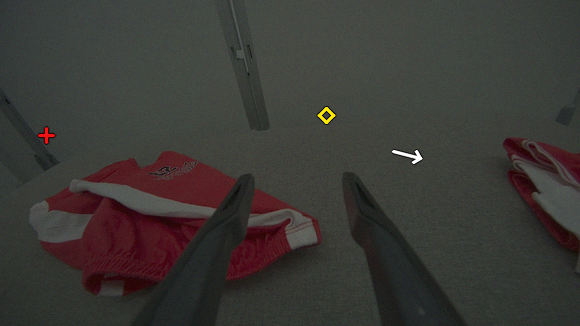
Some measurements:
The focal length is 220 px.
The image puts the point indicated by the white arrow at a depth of 0.29 m.
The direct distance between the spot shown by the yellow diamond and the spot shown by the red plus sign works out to 1.18 m.
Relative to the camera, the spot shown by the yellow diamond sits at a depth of 0.74 m.
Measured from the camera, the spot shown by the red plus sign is 0.91 m away.
